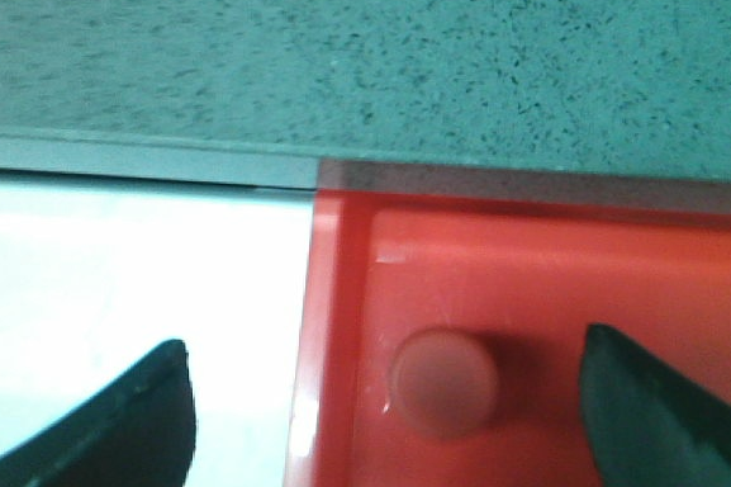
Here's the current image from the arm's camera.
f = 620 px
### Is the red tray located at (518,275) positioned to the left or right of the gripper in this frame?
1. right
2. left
1.

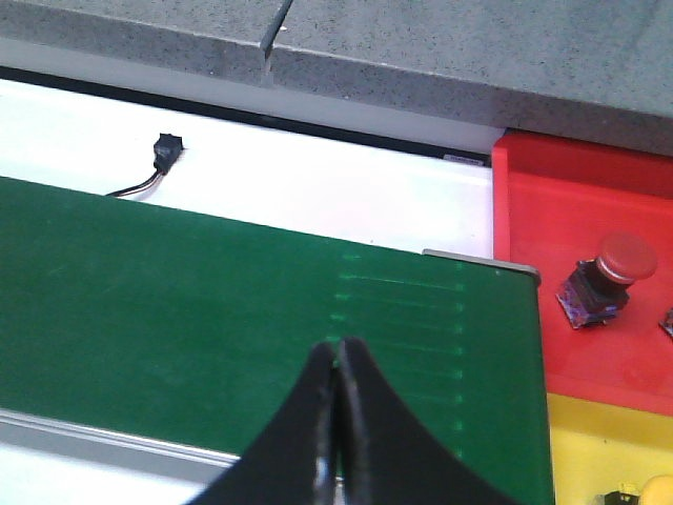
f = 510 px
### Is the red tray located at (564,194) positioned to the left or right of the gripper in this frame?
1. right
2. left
1.

